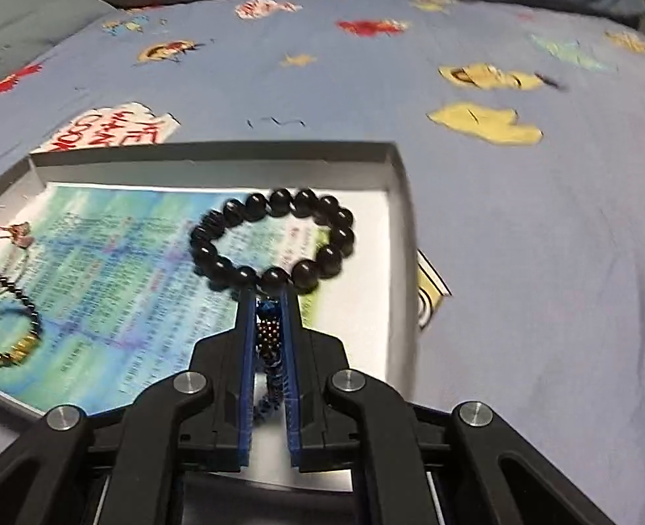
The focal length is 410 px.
Who's farther from the camera here, the surface at (289, 28) or the surface at (491, 55)?
That's the surface at (289, 28).

Check whether the distance from the camera to the surface at (256, 265) exceeds 10 cm. Return a boolean.
True

10 cm: is the surface at (165, 277) farther than that from the camera? Return a boolean.
True

